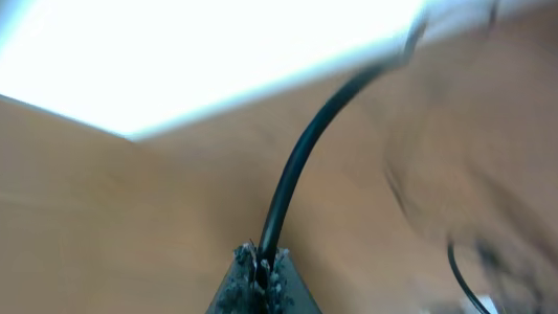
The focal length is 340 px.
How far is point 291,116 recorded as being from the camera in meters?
0.632

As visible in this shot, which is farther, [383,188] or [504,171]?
[383,188]

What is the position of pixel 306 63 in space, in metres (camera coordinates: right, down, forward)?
(0.044, -0.155, 0.566)

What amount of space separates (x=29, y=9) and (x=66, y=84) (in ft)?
0.707

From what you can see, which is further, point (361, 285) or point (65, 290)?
point (65, 290)

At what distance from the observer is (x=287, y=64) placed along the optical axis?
1.876 feet

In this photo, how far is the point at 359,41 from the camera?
50.8cm

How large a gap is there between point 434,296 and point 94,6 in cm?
58.8

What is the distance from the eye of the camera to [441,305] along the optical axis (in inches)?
15.68

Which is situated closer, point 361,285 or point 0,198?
point 361,285

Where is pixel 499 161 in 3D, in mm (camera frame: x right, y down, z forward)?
(255, 6, 409)

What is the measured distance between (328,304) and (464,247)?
0.192 metres

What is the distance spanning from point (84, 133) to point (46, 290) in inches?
15.57

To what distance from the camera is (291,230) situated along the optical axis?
555 millimetres

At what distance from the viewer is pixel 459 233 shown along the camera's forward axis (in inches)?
16.16

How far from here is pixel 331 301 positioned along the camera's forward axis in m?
0.478

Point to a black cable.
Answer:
(302, 151)

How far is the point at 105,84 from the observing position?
67.2cm
